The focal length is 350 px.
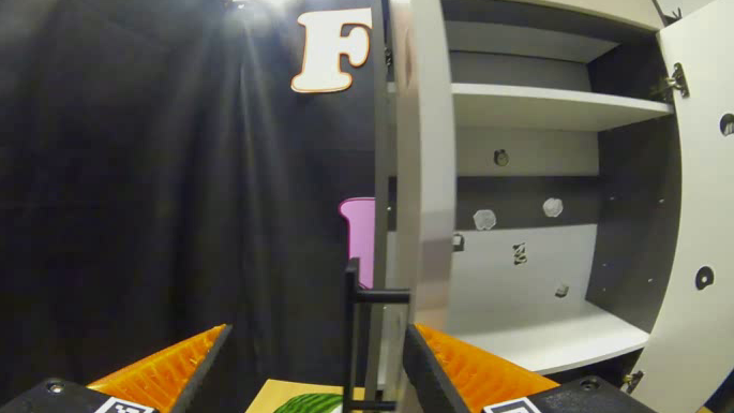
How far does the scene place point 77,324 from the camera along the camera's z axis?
0.434 metres

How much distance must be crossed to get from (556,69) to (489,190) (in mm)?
355

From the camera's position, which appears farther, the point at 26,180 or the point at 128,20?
the point at 128,20

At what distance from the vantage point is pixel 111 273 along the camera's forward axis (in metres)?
0.531

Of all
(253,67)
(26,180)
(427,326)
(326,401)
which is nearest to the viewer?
(427,326)

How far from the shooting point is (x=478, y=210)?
668 mm

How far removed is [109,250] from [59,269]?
126 millimetres

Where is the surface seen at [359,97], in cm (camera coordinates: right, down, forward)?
(-1.6, -35.5, 93.8)

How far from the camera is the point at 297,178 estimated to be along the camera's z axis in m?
0.958

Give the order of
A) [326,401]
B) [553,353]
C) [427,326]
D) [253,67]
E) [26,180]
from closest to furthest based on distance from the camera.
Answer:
[427,326]
[26,180]
[553,353]
[326,401]
[253,67]

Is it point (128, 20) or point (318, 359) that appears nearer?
point (128, 20)

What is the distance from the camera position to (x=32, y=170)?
14.13 inches

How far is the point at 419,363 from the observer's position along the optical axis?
0.426ft

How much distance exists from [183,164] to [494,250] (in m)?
0.747

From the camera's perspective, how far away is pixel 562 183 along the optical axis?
65.2 cm

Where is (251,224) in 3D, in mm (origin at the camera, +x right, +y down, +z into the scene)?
(-337, 64, 962)

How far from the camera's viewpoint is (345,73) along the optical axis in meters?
0.934

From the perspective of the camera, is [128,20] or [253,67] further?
[253,67]

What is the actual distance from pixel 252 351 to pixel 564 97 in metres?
1.109

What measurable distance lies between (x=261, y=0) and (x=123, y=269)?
3.349 feet

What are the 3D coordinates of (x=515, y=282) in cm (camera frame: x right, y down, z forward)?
(32.4, 18.9, 67.7)

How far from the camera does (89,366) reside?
1.438ft

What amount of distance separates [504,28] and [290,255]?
0.841 meters
